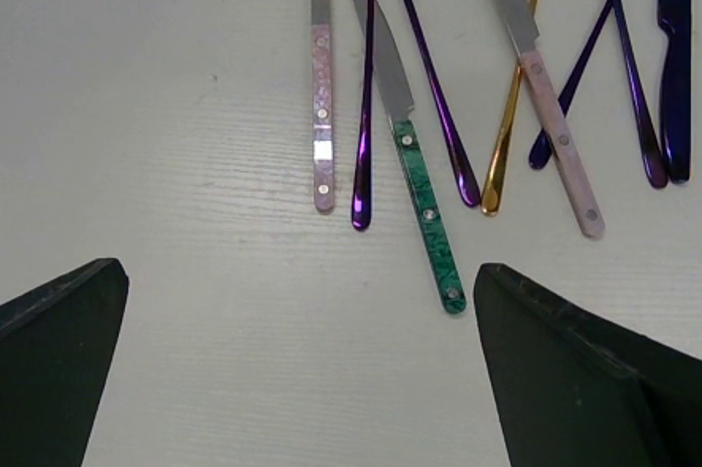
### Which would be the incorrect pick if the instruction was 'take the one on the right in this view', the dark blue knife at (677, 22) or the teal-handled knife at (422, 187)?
the teal-handled knife

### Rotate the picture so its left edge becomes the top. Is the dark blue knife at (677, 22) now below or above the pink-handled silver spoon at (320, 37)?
below

